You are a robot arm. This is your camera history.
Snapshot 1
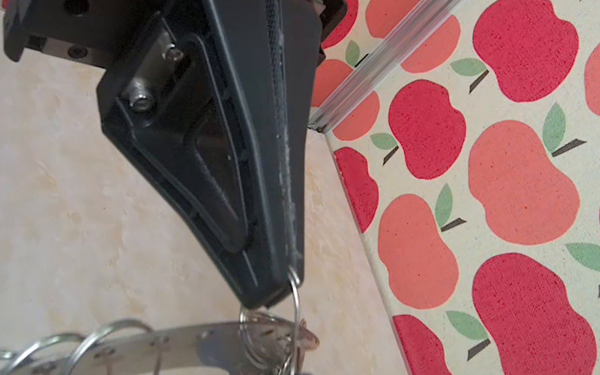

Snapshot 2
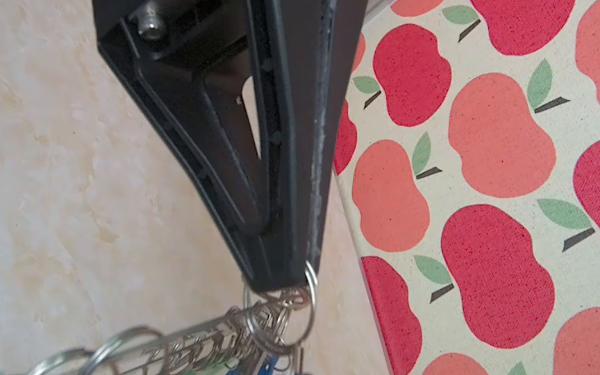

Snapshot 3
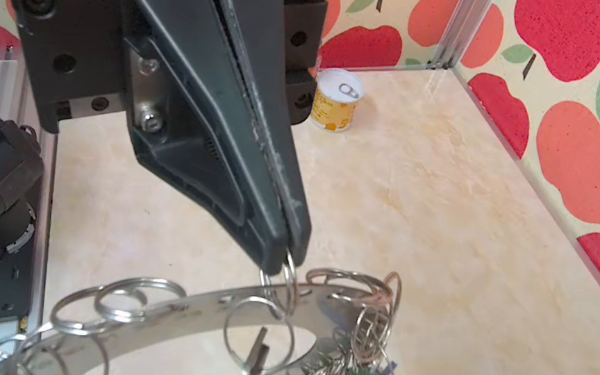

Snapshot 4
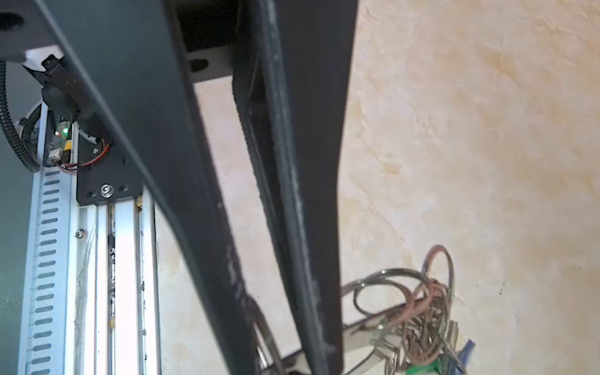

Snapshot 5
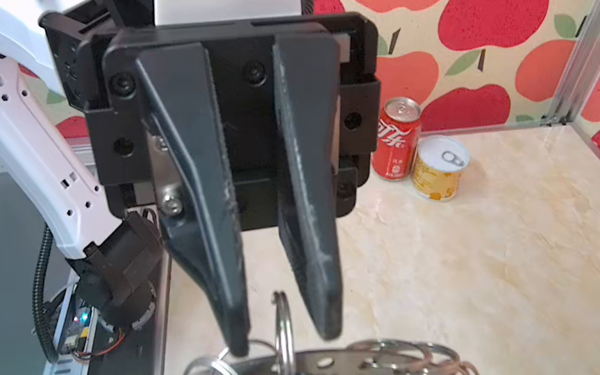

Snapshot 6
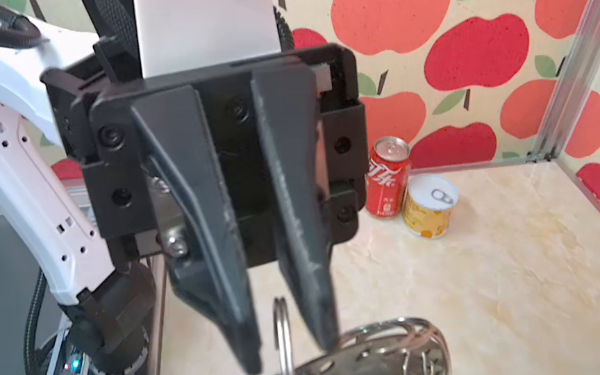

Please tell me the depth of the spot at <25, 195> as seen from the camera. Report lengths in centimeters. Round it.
43
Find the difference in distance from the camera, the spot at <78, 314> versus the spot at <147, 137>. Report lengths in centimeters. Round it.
35
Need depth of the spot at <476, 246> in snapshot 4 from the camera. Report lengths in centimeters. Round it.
51
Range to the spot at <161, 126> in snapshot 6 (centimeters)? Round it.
13
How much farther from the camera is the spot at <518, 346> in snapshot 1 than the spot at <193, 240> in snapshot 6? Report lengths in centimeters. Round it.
54
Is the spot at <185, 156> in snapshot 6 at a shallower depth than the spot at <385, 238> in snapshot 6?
yes
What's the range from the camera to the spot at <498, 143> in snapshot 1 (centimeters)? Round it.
74
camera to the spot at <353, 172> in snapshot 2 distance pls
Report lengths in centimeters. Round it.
87
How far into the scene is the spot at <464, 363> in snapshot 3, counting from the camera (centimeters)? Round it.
56
